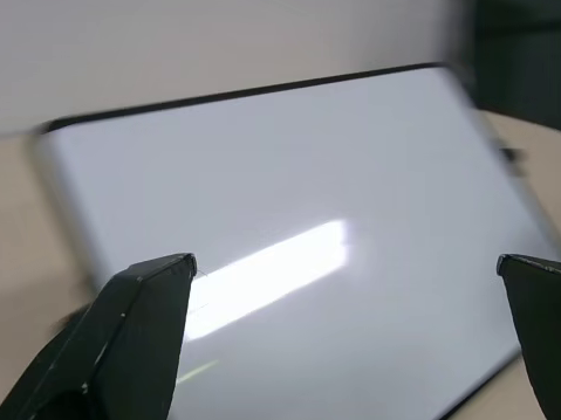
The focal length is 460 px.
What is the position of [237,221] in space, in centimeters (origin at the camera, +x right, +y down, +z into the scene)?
(-2.1, 0.6, 22.5)

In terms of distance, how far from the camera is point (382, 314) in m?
0.230

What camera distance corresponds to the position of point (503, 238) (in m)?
0.294

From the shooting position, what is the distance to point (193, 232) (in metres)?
0.214

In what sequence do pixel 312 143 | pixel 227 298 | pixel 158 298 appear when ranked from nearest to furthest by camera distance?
1. pixel 158 298
2. pixel 227 298
3. pixel 312 143

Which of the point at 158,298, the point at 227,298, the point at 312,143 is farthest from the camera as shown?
the point at 312,143

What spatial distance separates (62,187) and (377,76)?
210mm

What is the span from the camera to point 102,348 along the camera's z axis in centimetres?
6.3

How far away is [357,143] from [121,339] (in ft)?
0.759

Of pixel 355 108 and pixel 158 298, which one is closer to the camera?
pixel 158 298

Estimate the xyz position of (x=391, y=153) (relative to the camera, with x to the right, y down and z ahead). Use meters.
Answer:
(0.070, -0.035, 0.286)

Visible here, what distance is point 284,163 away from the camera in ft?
0.824

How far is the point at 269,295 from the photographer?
0.700 ft

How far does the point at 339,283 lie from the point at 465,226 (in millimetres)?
106

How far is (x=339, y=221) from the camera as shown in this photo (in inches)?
9.74

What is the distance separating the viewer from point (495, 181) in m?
0.315

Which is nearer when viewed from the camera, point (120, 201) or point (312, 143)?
point (120, 201)

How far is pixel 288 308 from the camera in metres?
0.214

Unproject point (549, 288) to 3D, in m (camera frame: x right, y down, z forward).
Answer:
(0.050, 0.014, 0.081)

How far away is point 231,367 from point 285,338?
0.092 ft

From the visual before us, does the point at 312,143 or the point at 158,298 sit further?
the point at 312,143

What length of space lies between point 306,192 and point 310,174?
1.2 centimetres
